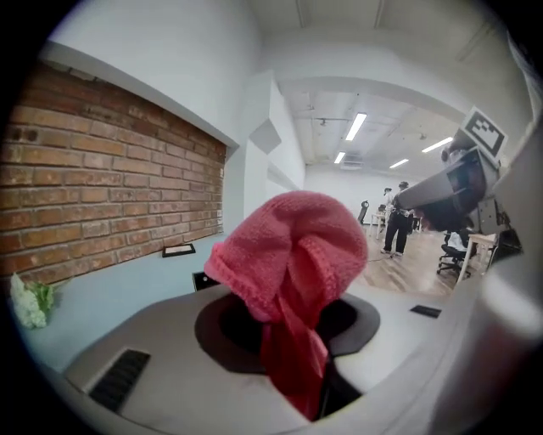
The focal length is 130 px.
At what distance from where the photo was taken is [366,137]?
2841 millimetres

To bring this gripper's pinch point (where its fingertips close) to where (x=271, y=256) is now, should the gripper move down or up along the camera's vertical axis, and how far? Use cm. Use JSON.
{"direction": "up", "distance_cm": 3.0}

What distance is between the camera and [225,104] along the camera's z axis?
23.86 inches

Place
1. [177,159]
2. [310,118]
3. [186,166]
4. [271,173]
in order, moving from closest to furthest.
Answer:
1. [177,159]
2. [186,166]
3. [271,173]
4. [310,118]

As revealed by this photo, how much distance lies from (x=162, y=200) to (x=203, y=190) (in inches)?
10.70

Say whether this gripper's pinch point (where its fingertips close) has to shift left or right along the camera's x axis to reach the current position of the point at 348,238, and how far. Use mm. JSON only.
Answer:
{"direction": "right", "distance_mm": 31}

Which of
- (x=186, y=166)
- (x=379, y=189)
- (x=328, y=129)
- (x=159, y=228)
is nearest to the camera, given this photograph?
(x=159, y=228)

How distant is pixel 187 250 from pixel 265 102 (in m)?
1.062

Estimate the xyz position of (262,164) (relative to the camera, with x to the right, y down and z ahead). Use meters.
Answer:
(-0.134, -0.453, 1.108)

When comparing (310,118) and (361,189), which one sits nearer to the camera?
(310,118)

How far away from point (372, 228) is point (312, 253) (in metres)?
5.213

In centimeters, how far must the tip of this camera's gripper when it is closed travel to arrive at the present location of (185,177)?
74.2

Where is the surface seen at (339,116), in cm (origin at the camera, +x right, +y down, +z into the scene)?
(137.4, -215.6, 225.2)

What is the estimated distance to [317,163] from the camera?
15.754 feet

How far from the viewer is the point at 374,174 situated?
4.314 metres

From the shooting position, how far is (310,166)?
4873 mm

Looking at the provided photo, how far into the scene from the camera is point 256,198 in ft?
3.452

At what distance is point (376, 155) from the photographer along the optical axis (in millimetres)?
3734

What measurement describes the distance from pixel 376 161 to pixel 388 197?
2.317 m

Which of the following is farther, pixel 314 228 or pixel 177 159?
pixel 177 159

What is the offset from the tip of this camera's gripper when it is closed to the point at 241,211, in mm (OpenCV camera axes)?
(-261, -77, 769)

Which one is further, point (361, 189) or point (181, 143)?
point (361, 189)

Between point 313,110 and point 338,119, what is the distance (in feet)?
2.232

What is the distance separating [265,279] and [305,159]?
17.915 feet

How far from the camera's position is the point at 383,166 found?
164.39 inches

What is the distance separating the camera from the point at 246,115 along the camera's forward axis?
0.792 metres

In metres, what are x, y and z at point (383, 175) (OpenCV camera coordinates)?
(4.345, -1.594, 4.219)
